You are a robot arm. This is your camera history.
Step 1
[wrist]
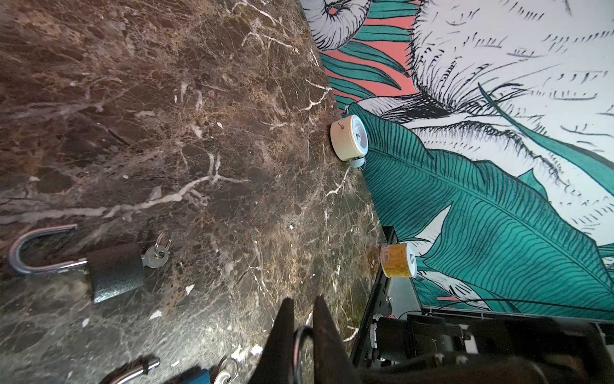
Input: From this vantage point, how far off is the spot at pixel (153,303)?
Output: 170 mm.
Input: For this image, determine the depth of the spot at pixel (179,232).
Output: 195 mm.
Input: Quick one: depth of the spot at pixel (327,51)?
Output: 579 mm.
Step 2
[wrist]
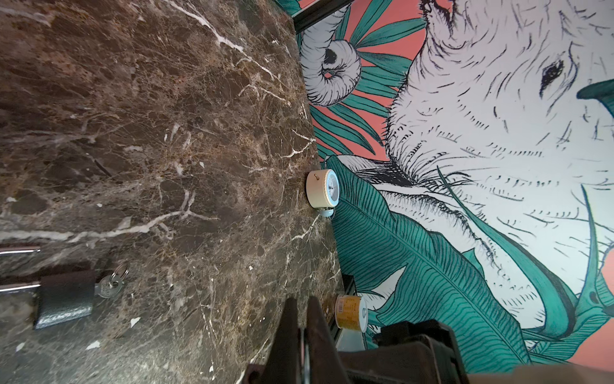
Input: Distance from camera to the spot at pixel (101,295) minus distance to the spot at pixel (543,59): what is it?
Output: -233 mm.
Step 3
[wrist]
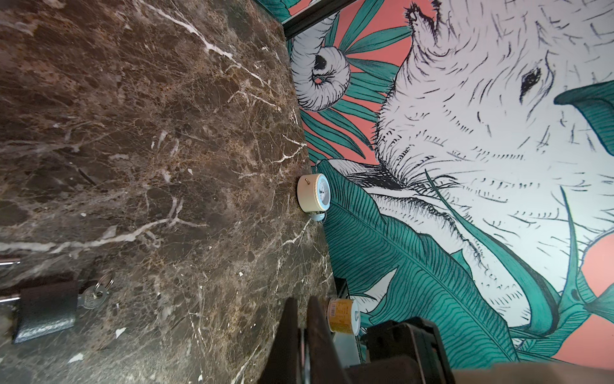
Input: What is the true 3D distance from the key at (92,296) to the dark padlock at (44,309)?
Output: 28 mm.
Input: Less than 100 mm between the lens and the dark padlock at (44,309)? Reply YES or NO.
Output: NO.
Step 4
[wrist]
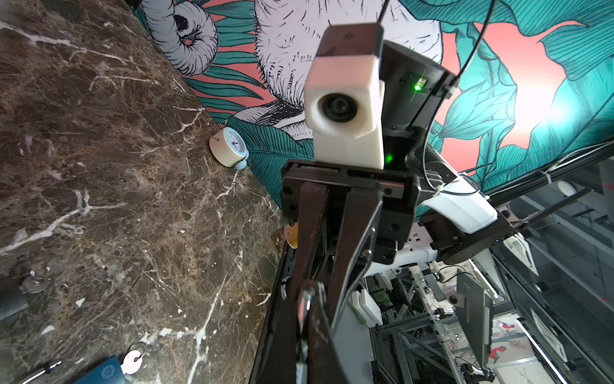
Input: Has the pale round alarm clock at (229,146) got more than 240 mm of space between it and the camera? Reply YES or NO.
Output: YES.
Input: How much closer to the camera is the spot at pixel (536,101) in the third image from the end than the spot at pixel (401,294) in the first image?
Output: 155 mm.
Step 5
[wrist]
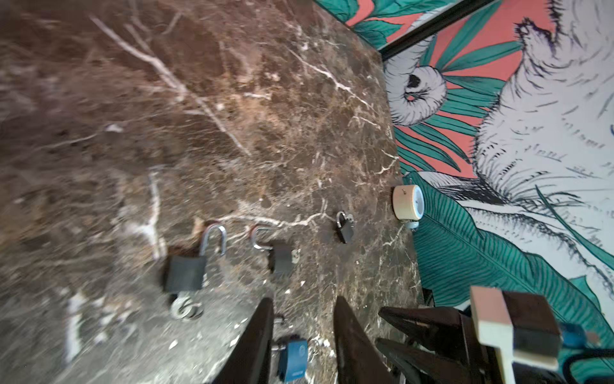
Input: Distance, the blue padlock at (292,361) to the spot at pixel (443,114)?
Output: 674 mm.
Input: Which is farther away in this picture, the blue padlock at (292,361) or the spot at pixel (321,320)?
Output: The spot at pixel (321,320).
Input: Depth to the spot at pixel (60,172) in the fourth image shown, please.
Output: 265 mm.
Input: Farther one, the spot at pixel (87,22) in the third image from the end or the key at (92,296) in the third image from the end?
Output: The spot at pixel (87,22) in the third image from the end.
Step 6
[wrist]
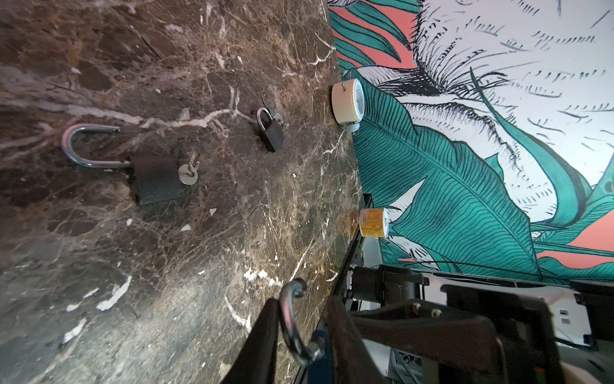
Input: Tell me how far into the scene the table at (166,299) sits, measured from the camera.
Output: 164 mm.
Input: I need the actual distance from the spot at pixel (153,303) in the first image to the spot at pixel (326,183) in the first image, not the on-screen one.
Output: 305 mm.
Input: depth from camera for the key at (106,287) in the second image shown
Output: 179 mm.
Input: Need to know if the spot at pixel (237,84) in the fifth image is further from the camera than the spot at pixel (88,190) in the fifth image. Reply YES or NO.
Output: YES.
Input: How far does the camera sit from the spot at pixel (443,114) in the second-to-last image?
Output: 618 mm.
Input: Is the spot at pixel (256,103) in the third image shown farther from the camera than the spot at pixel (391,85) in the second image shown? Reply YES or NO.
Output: NO.
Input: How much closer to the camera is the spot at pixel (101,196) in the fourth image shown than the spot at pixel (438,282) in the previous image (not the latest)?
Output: 379 mm.
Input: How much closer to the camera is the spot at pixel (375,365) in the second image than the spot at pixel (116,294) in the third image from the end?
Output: 144 mm.
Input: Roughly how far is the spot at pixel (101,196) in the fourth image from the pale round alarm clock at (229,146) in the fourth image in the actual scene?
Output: 268 mm.
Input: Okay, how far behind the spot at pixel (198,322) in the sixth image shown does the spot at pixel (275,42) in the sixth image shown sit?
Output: 126 mm.
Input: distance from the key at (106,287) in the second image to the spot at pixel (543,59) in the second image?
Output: 731 mm.
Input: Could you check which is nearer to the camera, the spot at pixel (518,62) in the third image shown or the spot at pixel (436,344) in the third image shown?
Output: The spot at pixel (436,344) in the third image shown.
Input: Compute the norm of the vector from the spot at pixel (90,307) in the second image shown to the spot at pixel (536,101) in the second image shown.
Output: 717 mm.
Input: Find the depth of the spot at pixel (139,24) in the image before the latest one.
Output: 198 mm.
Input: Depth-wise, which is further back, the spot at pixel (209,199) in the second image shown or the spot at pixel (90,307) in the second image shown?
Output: The spot at pixel (209,199) in the second image shown.
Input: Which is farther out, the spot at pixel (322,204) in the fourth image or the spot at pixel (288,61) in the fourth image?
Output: The spot at pixel (288,61) in the fourth image.
